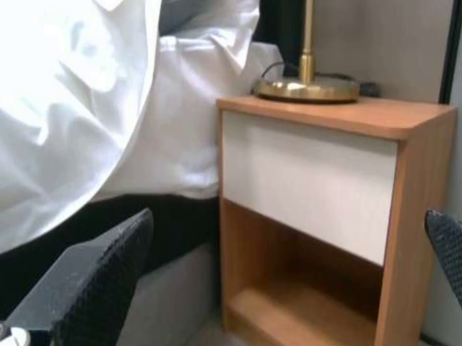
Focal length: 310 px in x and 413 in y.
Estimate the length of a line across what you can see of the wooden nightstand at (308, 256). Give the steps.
True size: about 47.4 cm
Edges: (221, 254), (432, 259)
Apparent size = sqrt((432 - 221)^2 + (259 - 254)^2) = 211 px
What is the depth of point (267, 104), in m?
0.584
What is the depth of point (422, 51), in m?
0.681
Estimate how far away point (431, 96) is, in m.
0.685
